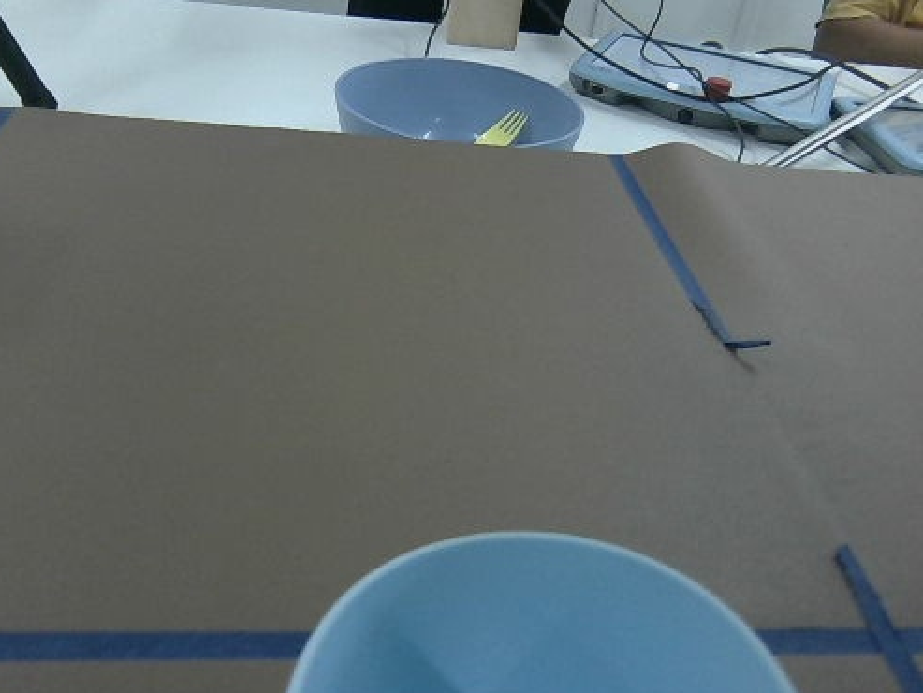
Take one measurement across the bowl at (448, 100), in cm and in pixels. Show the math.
Real span: about 19.6 cm
Edges: (335, 91), (581, 110)
Apparent span = sqrt((581 - 335)^2 + (110 - 91)^2) = 247 px
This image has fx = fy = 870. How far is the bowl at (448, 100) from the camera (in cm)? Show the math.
Distance = focal length * real span / apparent span = 870 * 19.6 / 247 = 69.0 cm
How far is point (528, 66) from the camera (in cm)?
107.5
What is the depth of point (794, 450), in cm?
36.5
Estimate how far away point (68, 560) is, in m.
0.276
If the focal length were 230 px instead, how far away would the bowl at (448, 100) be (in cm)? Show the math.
Distance = focal length * real span / apparent span = 230 * 19.6 / 247 = 18.3 cm
